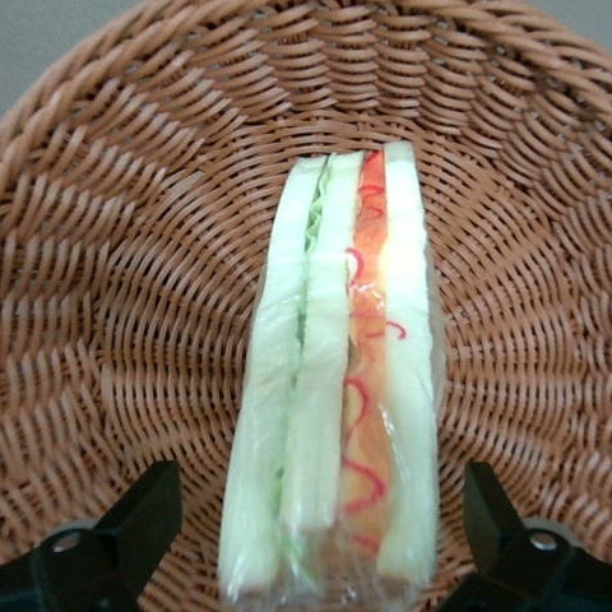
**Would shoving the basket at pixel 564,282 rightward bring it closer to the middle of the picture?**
No

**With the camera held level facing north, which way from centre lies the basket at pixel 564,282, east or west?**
East

